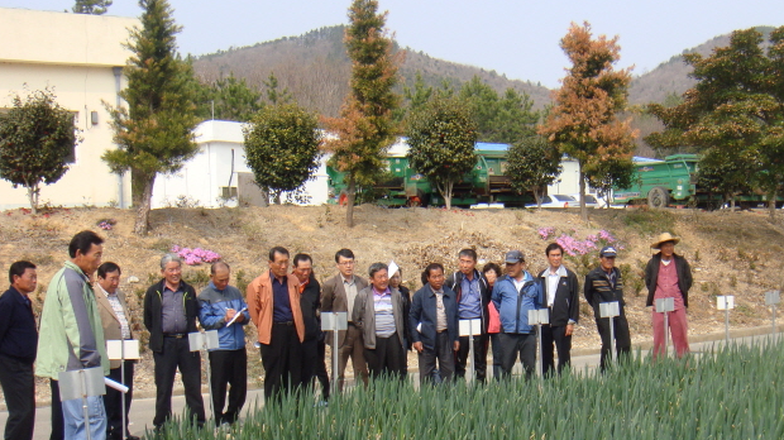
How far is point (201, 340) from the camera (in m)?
6.426
